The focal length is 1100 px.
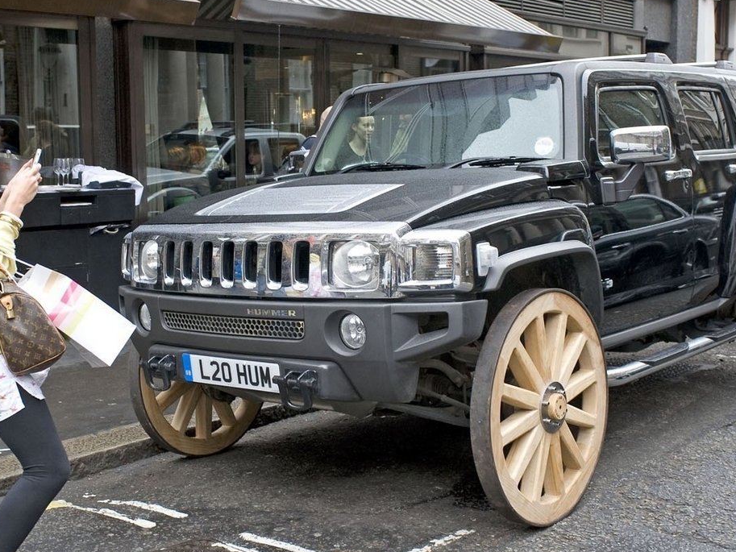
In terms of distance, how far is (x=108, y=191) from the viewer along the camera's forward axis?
848 cm

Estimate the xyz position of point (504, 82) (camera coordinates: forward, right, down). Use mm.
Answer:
(5633, 695, -987)

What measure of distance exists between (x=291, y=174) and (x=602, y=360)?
2.16 m

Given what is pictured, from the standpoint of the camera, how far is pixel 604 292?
17.5 ft

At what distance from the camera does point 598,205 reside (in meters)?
5.31

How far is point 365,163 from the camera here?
19.0ft

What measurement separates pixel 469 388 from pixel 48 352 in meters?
2.03

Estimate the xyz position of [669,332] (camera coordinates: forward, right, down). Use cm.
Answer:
(625, 171, 32)

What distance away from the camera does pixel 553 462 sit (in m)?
4.53

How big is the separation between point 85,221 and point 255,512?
4.24m

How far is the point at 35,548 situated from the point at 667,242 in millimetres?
3443

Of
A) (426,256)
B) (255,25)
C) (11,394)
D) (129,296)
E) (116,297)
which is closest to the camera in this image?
(11,394)

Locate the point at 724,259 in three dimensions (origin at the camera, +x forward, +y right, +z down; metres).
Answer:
(6.30, 2.03, -0.09)

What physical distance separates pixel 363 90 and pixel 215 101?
519 centimetres

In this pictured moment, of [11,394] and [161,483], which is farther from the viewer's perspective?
[161,483]

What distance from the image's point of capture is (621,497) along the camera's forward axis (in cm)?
487

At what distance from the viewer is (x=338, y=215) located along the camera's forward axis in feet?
14.2

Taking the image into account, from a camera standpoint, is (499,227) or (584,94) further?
(584,94)

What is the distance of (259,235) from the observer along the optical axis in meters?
4.38

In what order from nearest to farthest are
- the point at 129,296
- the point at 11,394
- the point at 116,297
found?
the point at 11,394
the point at 129,296
the point at 116,297

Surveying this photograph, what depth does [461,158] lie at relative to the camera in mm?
5489

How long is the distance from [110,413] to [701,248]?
3500mm

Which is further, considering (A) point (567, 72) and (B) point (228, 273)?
(A) point (567, 72)
